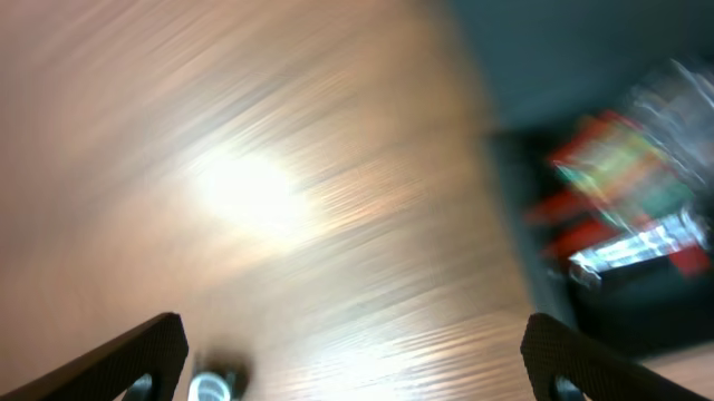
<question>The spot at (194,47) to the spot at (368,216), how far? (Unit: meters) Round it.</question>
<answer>0.23 meters</answer>
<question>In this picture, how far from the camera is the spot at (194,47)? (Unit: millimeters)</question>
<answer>343 millimeters</answer>
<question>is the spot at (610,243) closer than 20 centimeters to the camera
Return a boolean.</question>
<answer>False</answer>
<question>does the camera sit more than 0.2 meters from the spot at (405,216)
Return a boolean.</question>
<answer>True</answer>
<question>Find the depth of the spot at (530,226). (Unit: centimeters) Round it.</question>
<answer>32 centimeters</answer>
